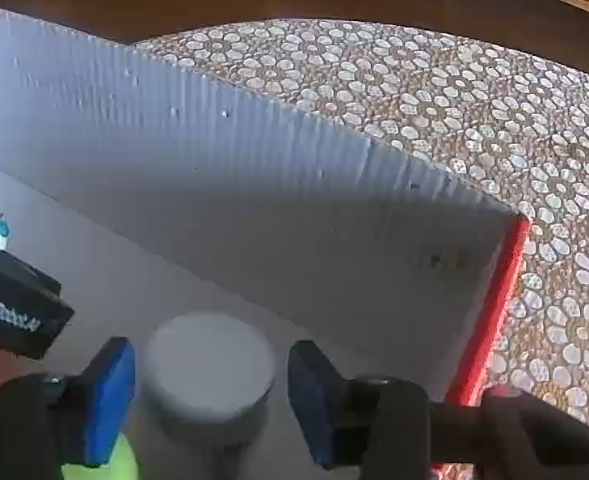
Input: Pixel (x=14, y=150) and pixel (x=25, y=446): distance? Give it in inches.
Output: Roughly 9.6 in
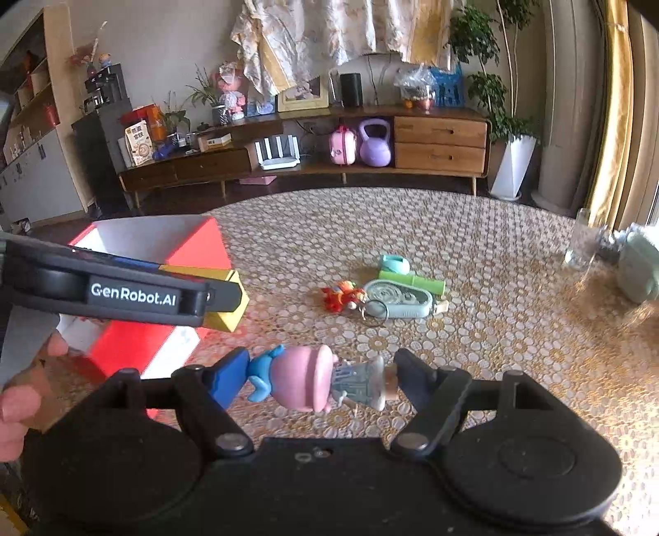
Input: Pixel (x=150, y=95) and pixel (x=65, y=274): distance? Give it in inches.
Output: Roughly 100.1 in
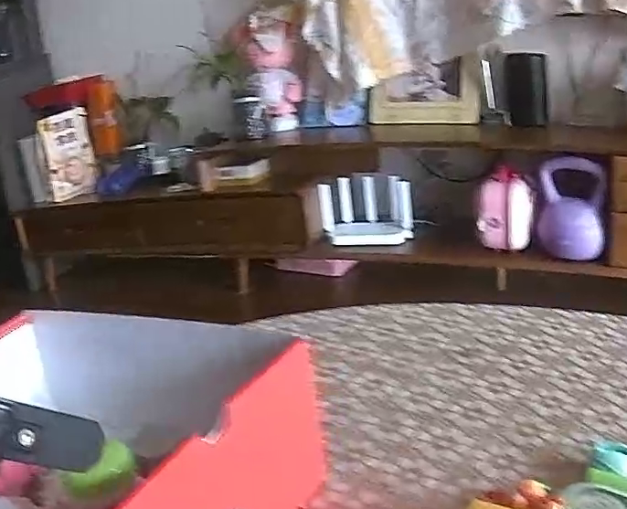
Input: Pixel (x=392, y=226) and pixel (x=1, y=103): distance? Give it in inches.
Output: Roughly 58.5 in
